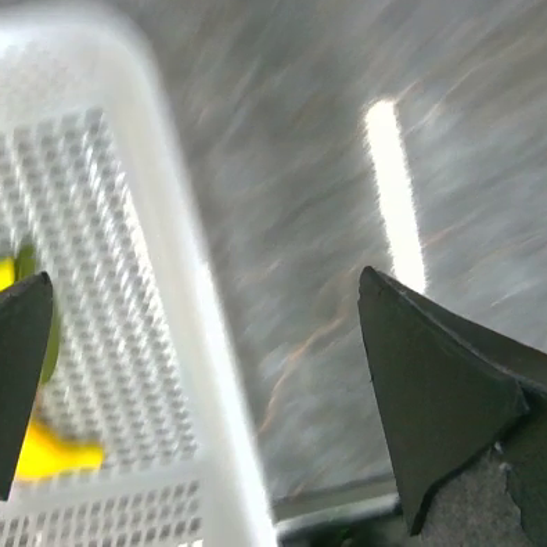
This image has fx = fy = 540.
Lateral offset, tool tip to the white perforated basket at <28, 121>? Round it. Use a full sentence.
In the left-right direction, the white perforated basket at <28, 121> is displaced from the claw by 11 cm to the left.
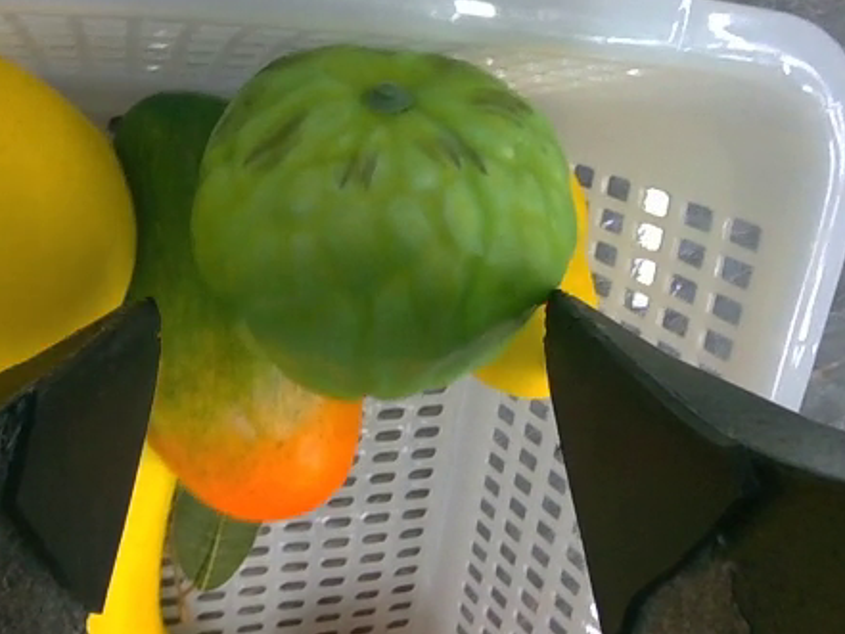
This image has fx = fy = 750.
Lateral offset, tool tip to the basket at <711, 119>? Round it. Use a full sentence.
In the left-right direction, the basket at <711, 119> is displaced from the claw by 9 cm to the right.
